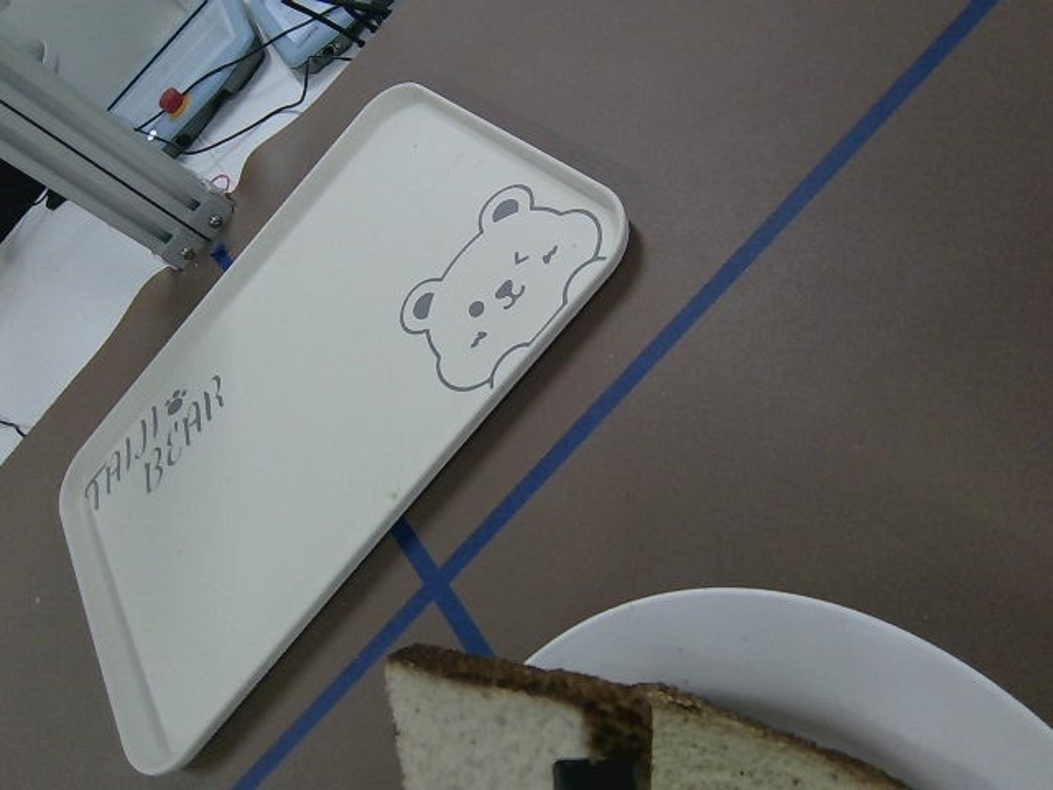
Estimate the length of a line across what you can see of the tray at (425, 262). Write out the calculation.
True size ≈ 38.7 cm
Opposite edges: (96, 647), (525, 146)
Size in pixels = sqrt((525 - 96)^2 + (647 - 146)^2) = 660 px
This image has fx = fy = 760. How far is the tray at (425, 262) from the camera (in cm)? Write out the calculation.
Depth = focal length * true size / size in pixels = 760 * 38.7 / 660 = 44.6 cm
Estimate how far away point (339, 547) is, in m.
0.387
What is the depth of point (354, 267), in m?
0.477
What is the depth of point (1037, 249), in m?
0.275
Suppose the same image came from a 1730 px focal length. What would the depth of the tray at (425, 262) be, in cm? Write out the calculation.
Depth = focal length * true size / size in pixels = 1730 * 38.7 / 660 = 101.4 cm
